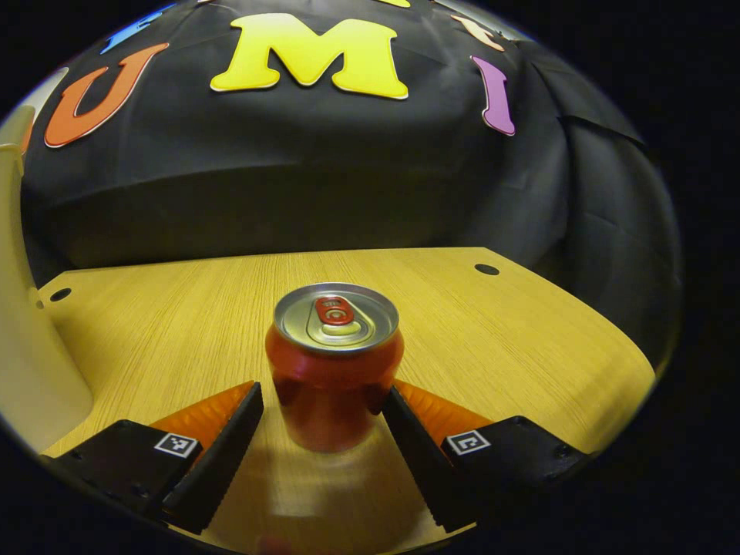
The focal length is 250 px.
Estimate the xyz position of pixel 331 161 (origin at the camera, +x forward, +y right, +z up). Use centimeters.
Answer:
(37.1, -5.6, 22.3)

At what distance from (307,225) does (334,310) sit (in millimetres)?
357

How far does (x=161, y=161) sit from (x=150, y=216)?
11.8cm

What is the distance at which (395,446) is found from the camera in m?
0.137

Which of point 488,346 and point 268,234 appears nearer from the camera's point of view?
point 488,346

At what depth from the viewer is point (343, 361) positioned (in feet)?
0.293

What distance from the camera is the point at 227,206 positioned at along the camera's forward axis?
352 millimetres

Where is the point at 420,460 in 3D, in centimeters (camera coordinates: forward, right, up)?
(7.6, 2.6, -8.7)

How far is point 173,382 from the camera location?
0.494 ft

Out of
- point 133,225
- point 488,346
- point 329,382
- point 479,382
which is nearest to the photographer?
point 329,382

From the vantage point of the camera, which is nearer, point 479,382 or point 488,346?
point 479,382

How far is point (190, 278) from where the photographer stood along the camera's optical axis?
0.328 m

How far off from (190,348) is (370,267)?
30.7 centimetres

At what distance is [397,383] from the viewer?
0.137 m

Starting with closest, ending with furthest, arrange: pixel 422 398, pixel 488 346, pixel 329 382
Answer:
pixel 329 382, pixel 422 398, pixel 488 346

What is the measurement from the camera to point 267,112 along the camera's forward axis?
292mm

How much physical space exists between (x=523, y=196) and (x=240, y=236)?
73.7 centimetres

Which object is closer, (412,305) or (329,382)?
(329,382)

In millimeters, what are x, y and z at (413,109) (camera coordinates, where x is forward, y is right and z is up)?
(365, 102, 361)

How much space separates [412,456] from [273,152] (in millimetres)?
443

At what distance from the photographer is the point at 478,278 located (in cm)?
42.8

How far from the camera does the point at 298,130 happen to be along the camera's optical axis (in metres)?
0.326

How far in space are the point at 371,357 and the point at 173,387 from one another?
194 mm
